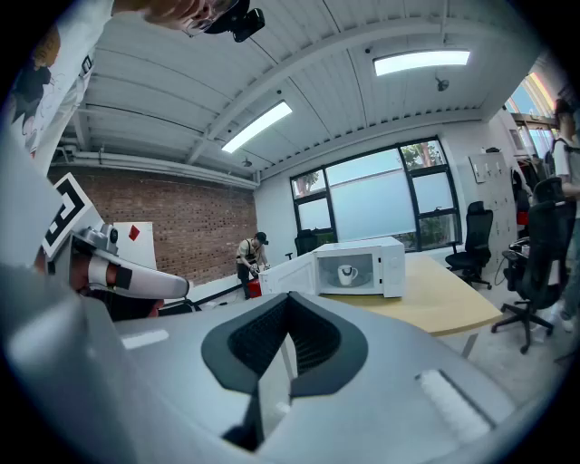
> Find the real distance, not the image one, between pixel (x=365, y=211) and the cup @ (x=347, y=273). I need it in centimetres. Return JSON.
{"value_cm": 235.8}
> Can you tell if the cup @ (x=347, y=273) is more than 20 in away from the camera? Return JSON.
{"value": true}
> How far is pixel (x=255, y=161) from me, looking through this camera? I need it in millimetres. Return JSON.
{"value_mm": 2960}
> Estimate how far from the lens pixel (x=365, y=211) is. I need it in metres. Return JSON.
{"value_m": 2.578}
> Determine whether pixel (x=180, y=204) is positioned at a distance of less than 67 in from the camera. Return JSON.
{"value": false}
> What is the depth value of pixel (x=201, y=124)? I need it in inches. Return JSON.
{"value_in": 59.7}
